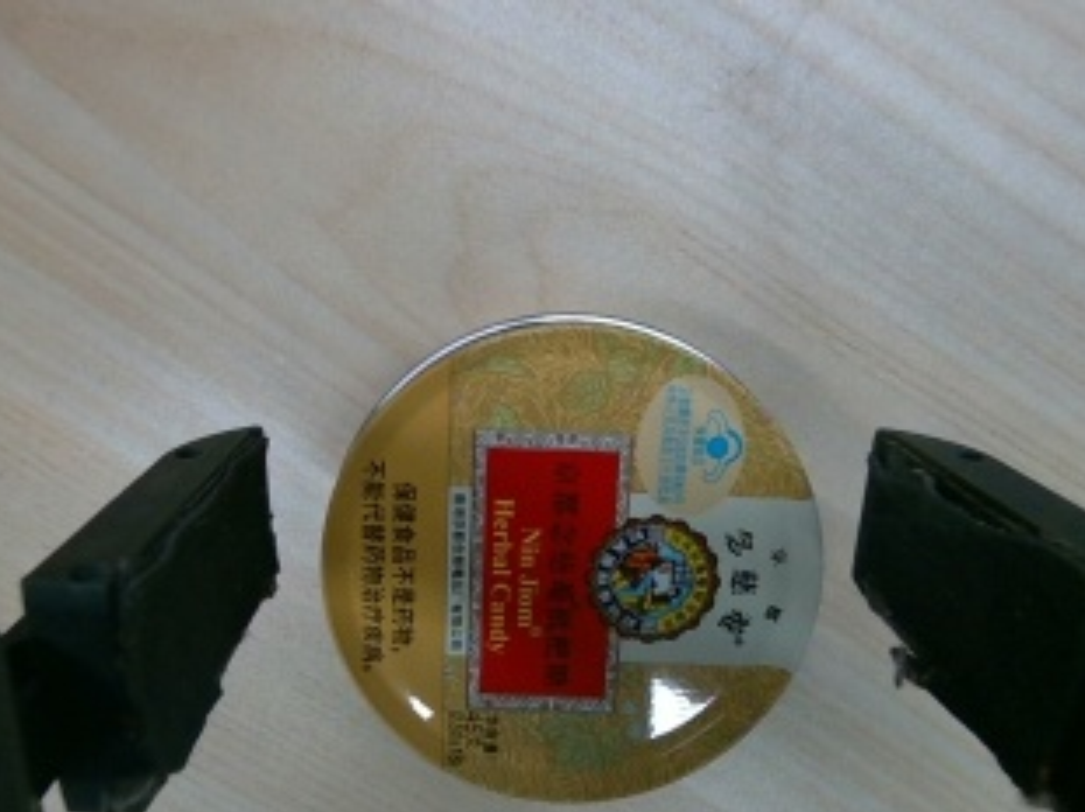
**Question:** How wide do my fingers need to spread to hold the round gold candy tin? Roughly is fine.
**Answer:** 0.07 metres

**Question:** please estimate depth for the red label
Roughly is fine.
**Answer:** 0.10 metres

